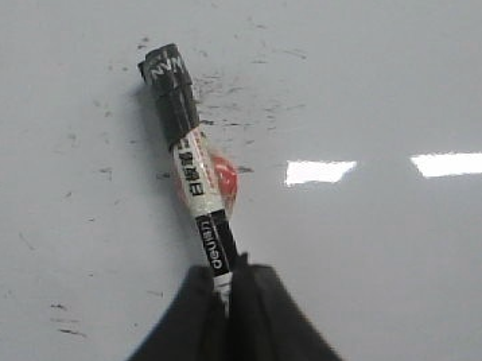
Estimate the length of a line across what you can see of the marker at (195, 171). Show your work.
Actual size ~ 1.7 cm
Edges: (178, 178), (213, 166)
Size in the image = sqrt((213 - 178)**2 + (178 - 166)**2) = 37 px
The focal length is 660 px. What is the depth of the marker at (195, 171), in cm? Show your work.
Depth = focal length * actual size / size in the image = 660 * 1.7 / 37 = 30.3 cm
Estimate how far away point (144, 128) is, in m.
0.330
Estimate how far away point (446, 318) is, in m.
0.321
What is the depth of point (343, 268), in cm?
32.4
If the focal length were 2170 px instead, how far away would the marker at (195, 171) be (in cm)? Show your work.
Depth = focal length * actual size / size in the image = 2170 * 1.7 / 37 = 99.7 cm
